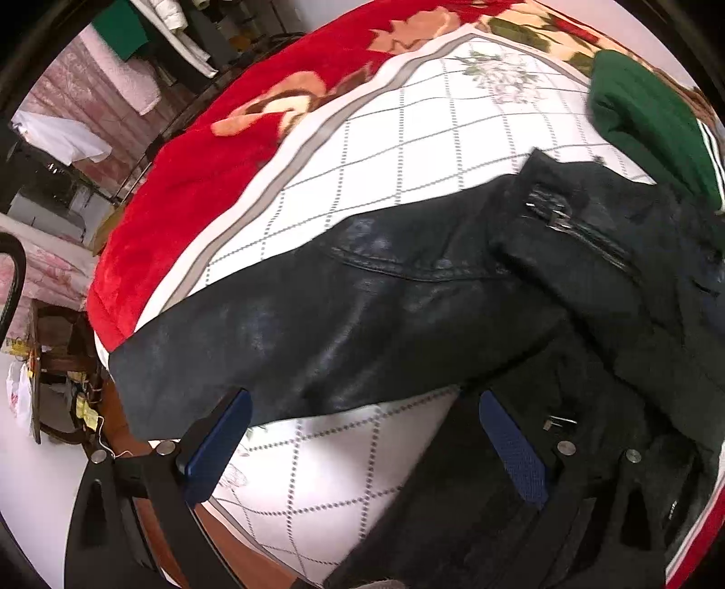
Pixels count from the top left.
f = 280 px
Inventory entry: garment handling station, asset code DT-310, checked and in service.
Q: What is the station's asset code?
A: The station's asset code is DT-310.
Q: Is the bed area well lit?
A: Yes, the bed area is brightly and clearly lit.
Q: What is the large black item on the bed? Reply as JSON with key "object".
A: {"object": "jacket"}
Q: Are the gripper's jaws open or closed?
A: Open
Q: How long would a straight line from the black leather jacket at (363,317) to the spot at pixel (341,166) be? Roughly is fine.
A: 0.15 metres
